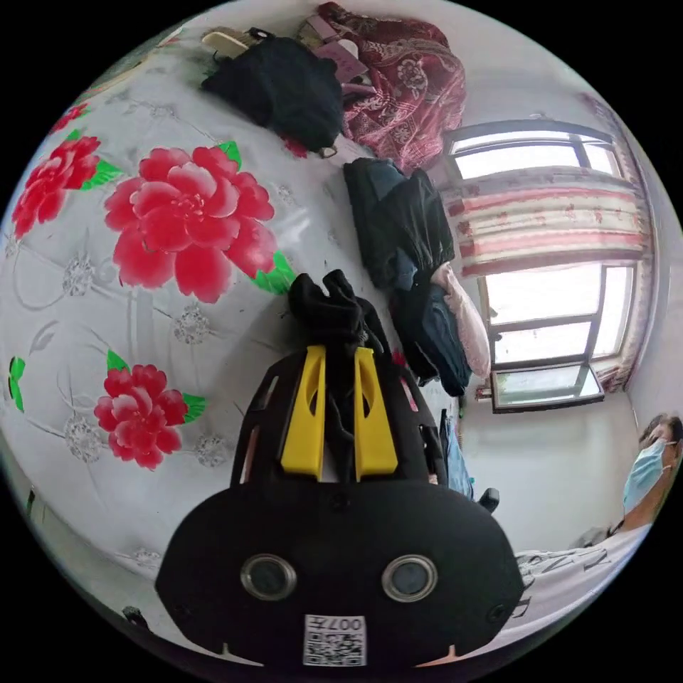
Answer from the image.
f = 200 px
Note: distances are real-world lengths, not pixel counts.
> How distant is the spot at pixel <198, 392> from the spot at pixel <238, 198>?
7.9 inches
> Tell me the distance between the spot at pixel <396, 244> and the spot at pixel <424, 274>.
4.7 inches
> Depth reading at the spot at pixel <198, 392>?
5.3 inches
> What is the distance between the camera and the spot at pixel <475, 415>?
78.6 inches
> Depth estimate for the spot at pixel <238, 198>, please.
6.5 inches
